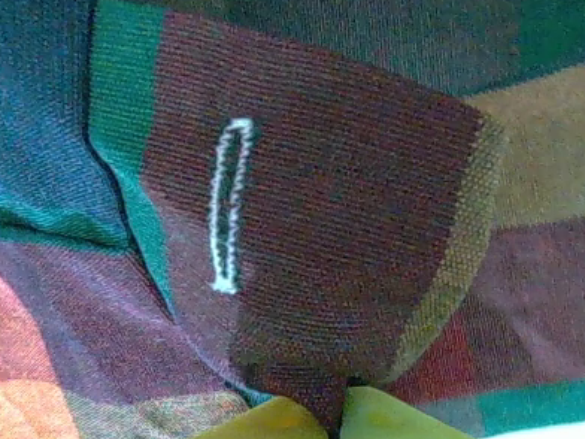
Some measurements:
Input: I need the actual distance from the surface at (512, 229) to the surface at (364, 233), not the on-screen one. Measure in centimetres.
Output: The 3D distance between the surface at (512, 229) and the surface at (364, 233) comes to 4.3cm.
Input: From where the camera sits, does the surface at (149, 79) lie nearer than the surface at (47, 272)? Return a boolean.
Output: True
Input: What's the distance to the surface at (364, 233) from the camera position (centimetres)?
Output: The distance from the camera to the surface at (364, 233) is 8.9cm.
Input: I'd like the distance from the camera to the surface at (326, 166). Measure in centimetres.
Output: From the viewpoint of this photo, the surface at (326, 166) is 8.6cm away.
